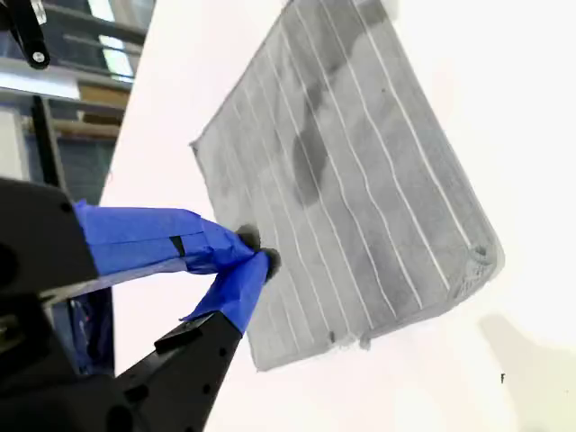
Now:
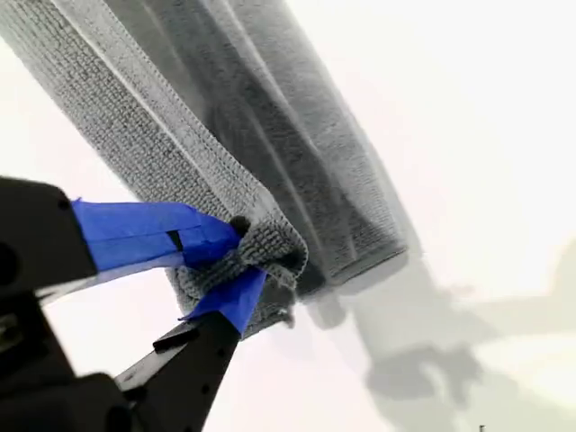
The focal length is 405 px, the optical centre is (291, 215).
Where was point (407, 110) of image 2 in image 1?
[515, 155]
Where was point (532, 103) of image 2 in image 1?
out of view
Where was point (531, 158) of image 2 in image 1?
out of view
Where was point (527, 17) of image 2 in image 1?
out of view
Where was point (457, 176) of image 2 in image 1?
[550, 214]
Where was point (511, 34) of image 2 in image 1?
out of view
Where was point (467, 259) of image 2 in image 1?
[549, 286]
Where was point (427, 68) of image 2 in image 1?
[537, 125]
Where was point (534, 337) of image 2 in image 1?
out of view
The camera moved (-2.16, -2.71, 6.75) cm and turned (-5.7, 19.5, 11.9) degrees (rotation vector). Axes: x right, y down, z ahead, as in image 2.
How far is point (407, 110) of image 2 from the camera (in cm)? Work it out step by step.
In image 1: (515, 155)
Lens distortion: small
Corrected for the turn = (515, 155) rotated by (5.7, -19.5, -11.9) degrees = (343, 94)
Parallax in x = 343 - 407 = -64 px
Pixels from centre = 343 - 291 = 52 px
Depth = (focal length * move right - pixels from centre * move ahead) / parallax = (405 * (-2.16) - 52 * 6.75) / (-64) = (-874.8 - 351) / (-64) = -1225.8 / (-64) = 19.2 cm
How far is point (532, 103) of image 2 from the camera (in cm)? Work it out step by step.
In image 1: out of view, so can't triangulate
Depth by eye: about 16.5 cm
